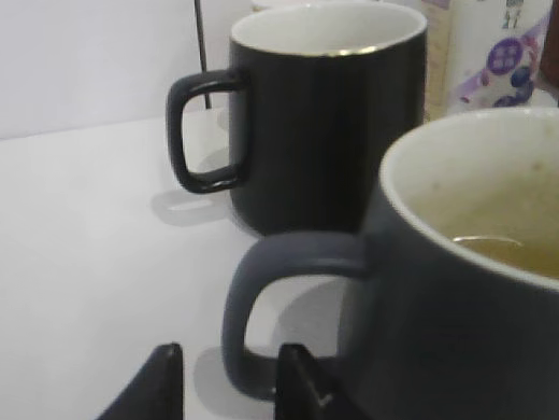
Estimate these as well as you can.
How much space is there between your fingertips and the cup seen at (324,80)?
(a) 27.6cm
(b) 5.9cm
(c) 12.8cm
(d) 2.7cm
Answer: c
